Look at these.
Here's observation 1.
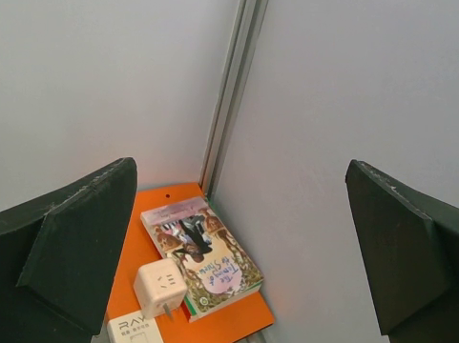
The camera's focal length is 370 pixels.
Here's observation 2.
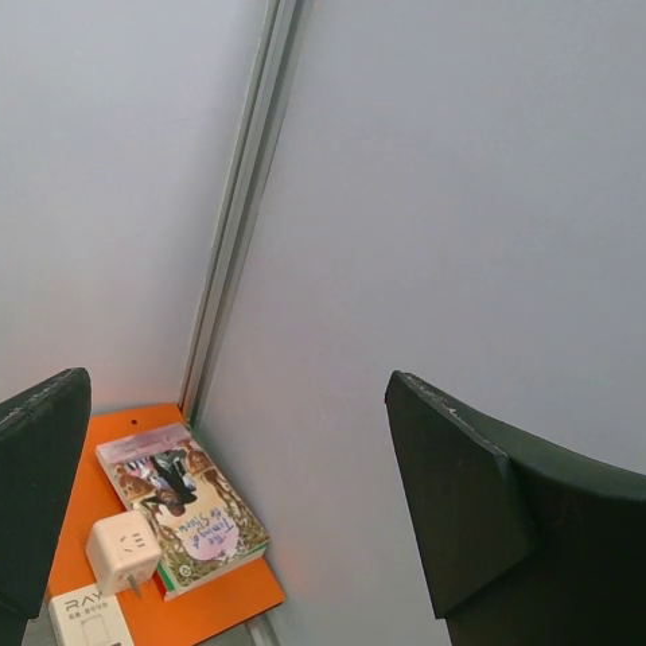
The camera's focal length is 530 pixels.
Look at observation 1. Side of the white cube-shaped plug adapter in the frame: left.
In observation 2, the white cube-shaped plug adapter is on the left.
